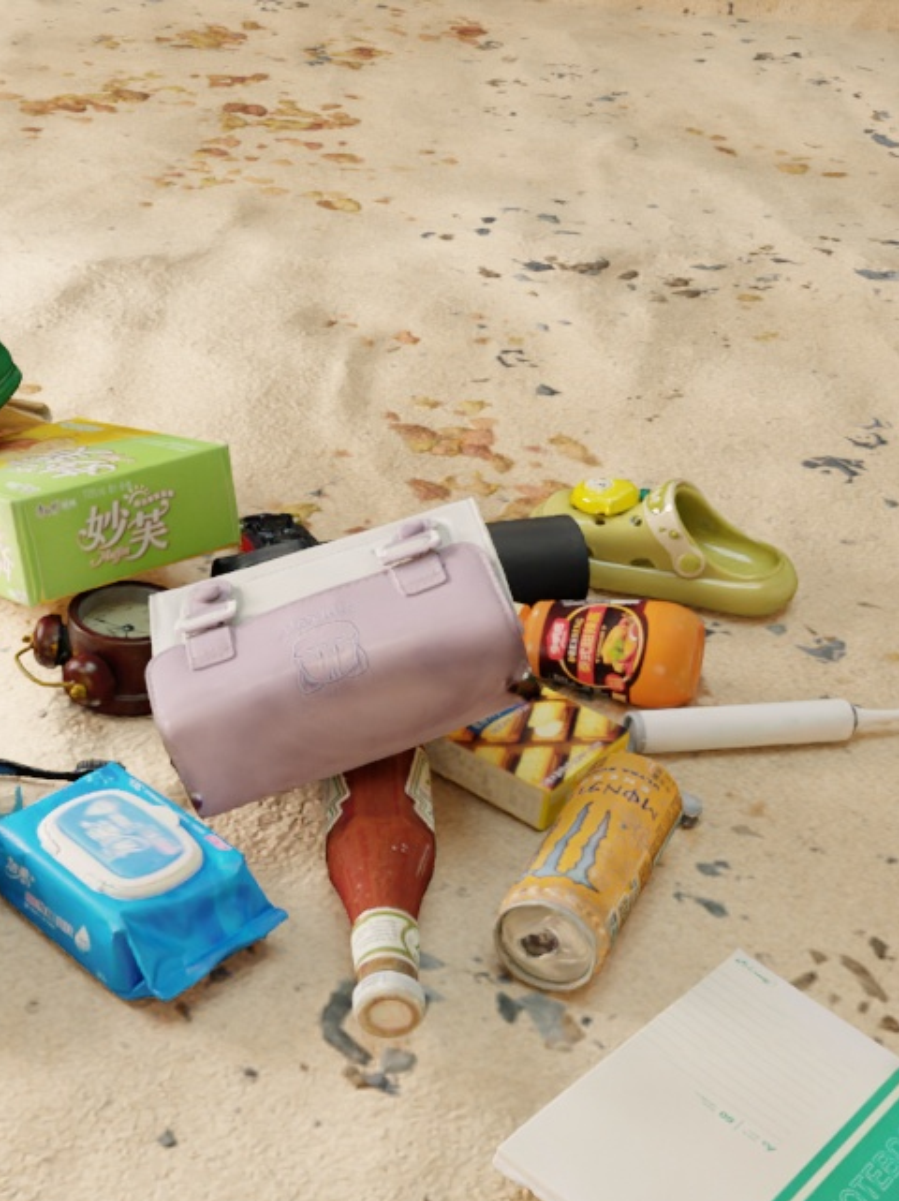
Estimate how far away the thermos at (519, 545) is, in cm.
111.4
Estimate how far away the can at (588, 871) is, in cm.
90.5
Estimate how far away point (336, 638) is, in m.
0.89
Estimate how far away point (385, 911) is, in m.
0.86
